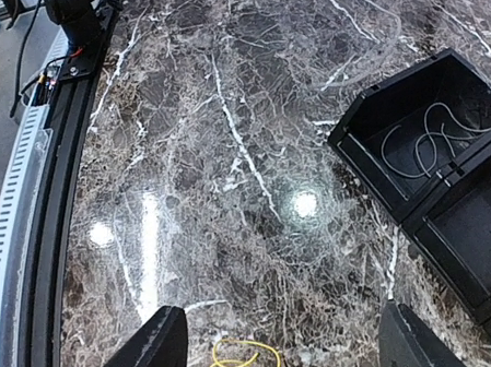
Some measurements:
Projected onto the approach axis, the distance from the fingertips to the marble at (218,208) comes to 252 millimetres.
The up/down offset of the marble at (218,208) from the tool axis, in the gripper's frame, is 148 millimetres down.
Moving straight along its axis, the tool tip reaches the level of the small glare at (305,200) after 256 millimetres.
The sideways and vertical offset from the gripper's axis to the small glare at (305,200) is 23 millimetres right and 139 millimetres down.
